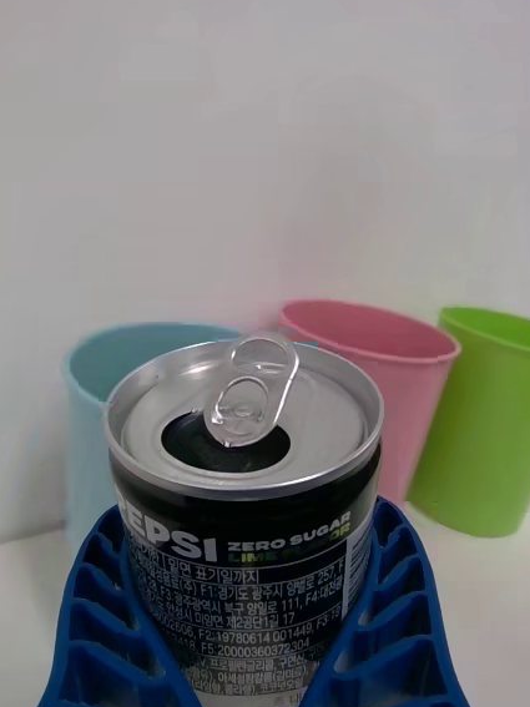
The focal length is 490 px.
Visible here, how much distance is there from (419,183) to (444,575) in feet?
1.311

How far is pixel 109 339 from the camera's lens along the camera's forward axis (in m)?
0.330

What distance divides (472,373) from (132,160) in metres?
0.377

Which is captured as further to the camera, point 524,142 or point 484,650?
point 524,142

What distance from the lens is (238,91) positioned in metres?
0.389

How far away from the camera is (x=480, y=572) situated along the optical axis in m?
0.491

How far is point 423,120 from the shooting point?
19.45 inches

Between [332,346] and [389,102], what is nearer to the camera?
[332,346]

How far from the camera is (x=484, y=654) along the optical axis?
1.322ft

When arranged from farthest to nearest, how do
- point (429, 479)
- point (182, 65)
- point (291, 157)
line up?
point (429, 479)
point (291, 157)
point (182, 65)

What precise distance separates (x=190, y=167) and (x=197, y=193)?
0.84 inches

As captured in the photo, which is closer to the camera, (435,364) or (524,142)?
(435,364)

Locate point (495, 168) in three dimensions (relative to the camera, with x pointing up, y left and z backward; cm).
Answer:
(21.7, -27.1, -57.2)

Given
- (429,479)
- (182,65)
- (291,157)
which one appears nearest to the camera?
(182,65)

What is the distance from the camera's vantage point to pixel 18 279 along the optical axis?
1.160 feet

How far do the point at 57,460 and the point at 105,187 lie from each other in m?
0.234

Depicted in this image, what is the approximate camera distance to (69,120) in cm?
33.4

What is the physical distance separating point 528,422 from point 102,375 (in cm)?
41.1

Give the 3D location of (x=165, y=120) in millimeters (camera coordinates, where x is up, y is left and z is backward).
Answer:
(178, 76, -368)

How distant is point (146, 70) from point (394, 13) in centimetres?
24.6

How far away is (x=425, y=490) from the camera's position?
1.864ft

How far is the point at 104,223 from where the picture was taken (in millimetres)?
372

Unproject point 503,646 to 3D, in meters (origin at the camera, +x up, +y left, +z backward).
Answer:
(-0.244, -0.198, -0.412)
